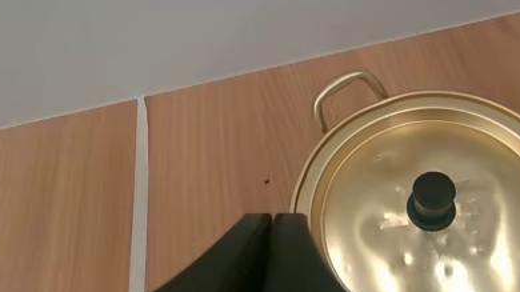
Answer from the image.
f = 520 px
* **object width the black knob:** 2.5 centimeters.
